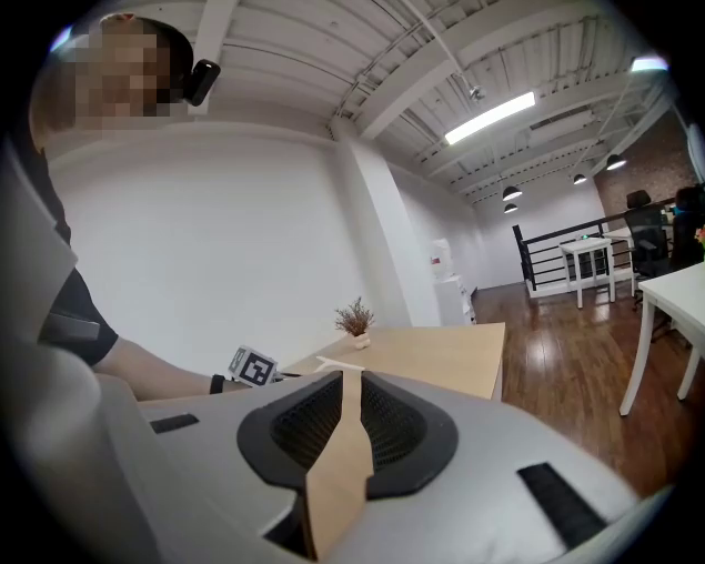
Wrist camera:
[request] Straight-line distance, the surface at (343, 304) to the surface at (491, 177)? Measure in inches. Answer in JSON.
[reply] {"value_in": 190.0}
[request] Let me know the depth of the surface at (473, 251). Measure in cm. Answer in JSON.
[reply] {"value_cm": 394.0}
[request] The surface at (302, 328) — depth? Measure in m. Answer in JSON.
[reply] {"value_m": 1.086}
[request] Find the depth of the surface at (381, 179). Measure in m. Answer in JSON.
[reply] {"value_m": 1.504}
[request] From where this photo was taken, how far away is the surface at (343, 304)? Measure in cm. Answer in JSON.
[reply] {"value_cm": 131.1}
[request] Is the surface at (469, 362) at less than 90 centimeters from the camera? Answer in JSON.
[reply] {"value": true}
